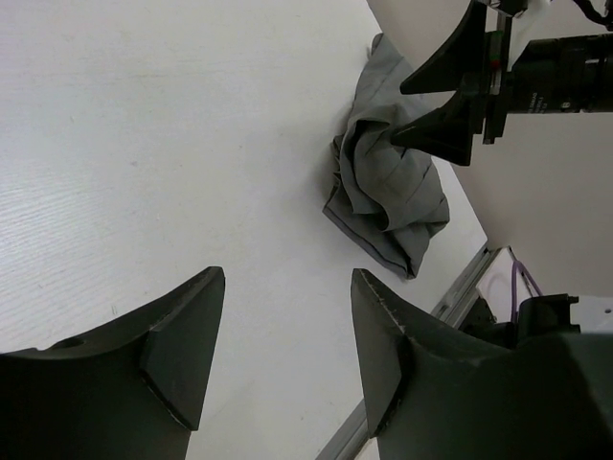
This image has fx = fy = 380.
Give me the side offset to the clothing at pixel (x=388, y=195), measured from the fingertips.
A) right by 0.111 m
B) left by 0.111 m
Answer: A
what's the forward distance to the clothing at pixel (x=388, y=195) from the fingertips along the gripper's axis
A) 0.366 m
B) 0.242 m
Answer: B
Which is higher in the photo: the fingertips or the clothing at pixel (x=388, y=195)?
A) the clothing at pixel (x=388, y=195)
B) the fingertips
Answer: A
